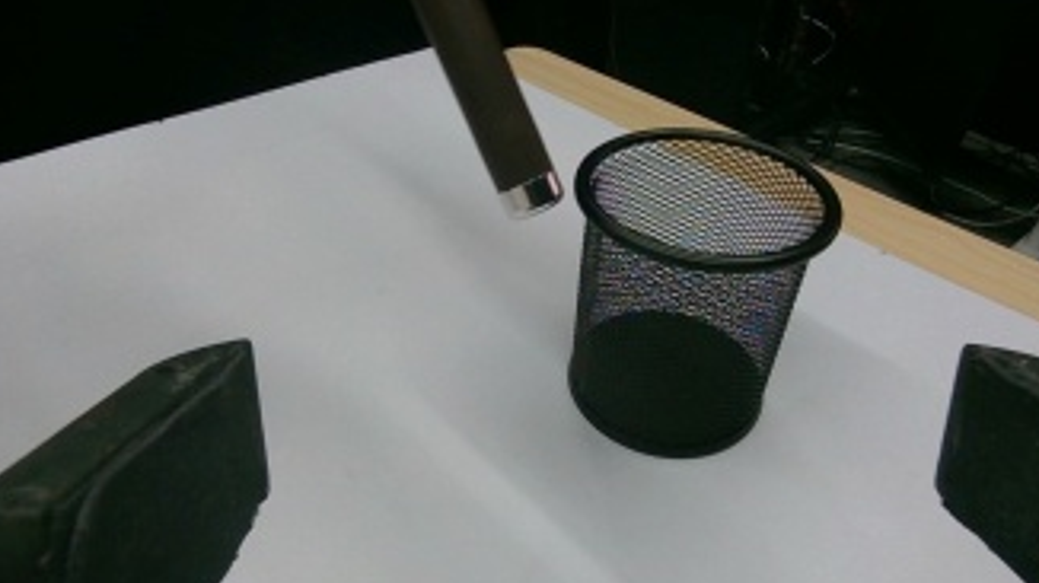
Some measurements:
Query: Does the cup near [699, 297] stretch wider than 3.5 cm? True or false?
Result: true
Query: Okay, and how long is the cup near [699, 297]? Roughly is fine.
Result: It's 13 cm long.
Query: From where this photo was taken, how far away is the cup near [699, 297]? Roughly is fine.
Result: 22 cm or so.
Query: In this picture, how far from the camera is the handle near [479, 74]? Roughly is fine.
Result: Somewhere near 20 cm.
